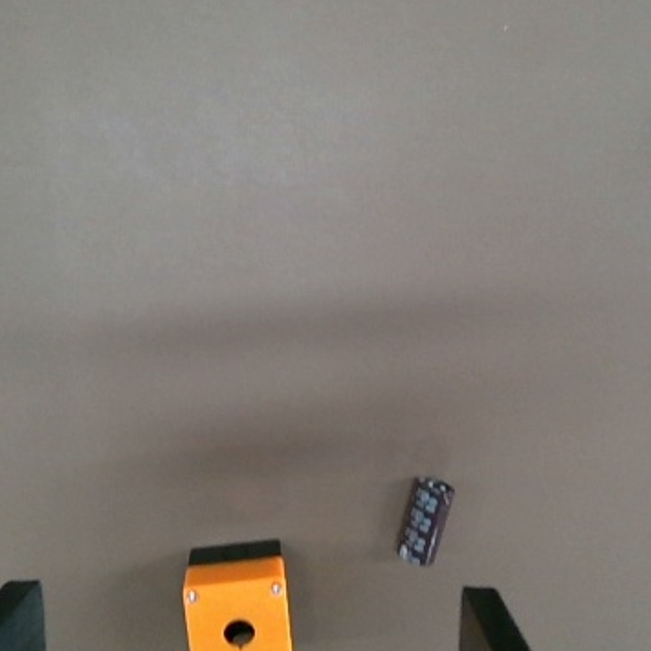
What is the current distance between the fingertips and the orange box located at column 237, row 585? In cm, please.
Around 35 centimeters, I'd say.
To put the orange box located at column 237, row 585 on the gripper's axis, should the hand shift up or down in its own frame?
Move the gripper down.
